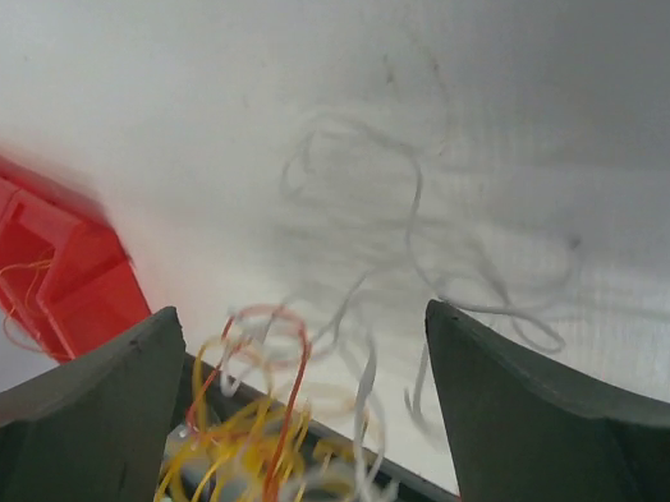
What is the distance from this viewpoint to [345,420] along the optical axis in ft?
1.044

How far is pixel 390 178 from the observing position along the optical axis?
0.609 feet

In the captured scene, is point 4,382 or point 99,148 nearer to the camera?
point 99,148

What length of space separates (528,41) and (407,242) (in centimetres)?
8.7

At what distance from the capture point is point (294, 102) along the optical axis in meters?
0.196

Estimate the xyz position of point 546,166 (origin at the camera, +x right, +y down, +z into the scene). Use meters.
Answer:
(0.060, -0.024, 0.146)

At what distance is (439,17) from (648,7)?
0.051 meters

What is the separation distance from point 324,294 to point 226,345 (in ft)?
0.516

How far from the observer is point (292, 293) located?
0.275 metres

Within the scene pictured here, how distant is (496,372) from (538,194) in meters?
0.075

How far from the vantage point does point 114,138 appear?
31.7 centimetres

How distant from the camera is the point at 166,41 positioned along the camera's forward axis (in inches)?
8.92

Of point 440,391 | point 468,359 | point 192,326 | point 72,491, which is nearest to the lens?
point 72,491

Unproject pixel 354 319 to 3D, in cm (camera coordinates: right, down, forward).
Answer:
(1.0, 3.5, 25.1)

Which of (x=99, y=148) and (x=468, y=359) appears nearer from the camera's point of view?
(x=468, y=359)

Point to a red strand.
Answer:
(297, 382)

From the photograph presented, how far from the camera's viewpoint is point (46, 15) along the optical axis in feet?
0.944

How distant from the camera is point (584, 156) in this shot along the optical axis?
0.451 feet
